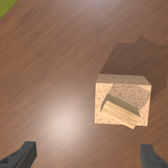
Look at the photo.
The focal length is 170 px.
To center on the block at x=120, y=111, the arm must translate right.
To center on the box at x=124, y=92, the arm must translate right.
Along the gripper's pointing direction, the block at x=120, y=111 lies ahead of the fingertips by 8.1 inches.
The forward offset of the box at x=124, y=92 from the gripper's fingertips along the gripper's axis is 9.8 inches.
